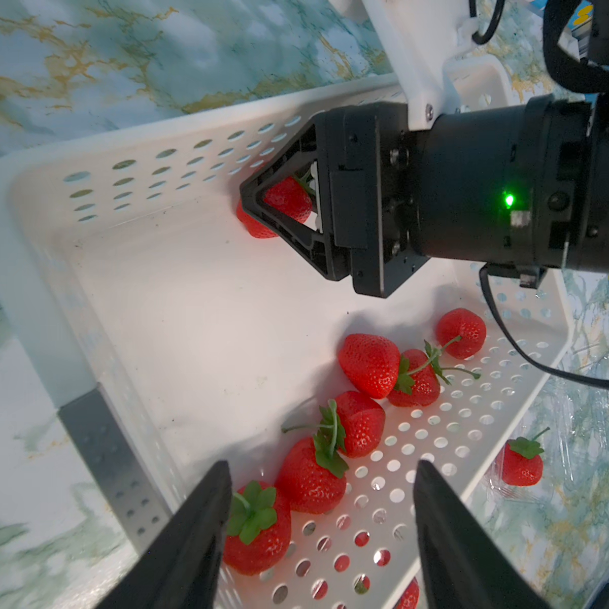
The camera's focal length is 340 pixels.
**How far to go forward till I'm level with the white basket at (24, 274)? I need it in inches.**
About 0.9 in.

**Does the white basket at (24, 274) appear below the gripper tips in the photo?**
No.

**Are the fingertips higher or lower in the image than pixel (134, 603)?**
In the image, the fingertips appear higher than pixel (134, 603).

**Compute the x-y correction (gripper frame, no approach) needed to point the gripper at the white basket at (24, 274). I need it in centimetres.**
Move the gripper 8.0 cm to the left and 4.9 cm up.

